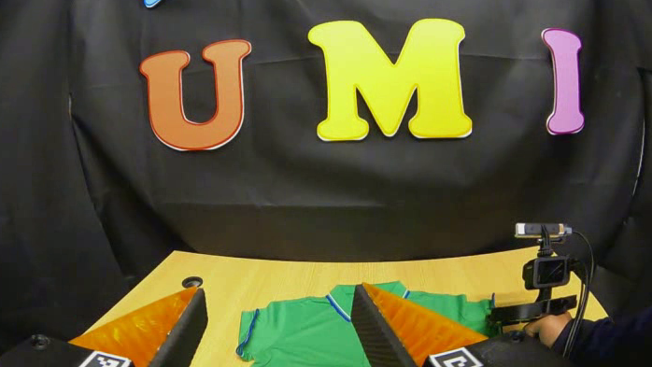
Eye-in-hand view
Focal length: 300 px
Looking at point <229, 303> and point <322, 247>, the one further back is point <322, 247>.
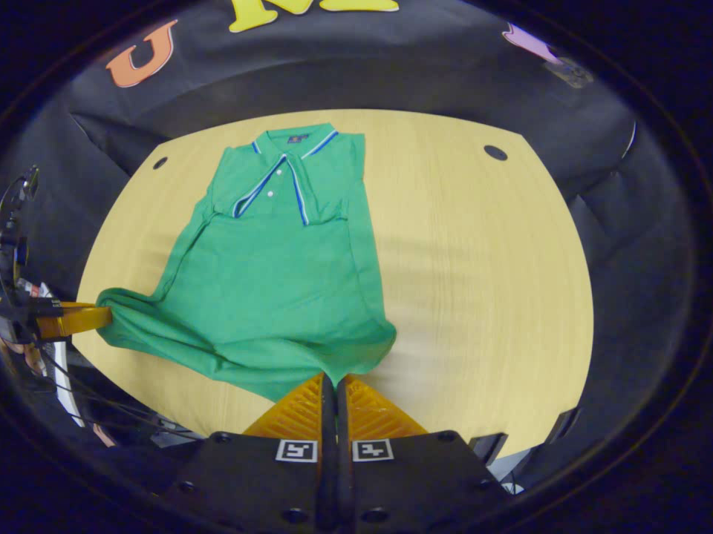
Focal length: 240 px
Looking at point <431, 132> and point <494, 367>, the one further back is point <431, 132>.
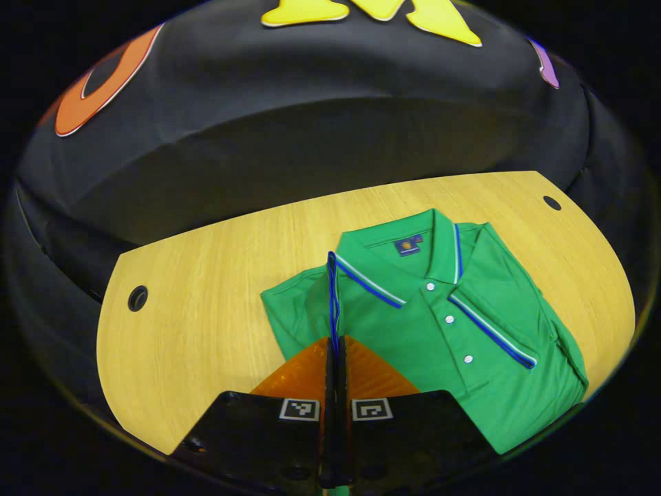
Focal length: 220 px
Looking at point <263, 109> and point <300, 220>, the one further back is point <300, 220>.
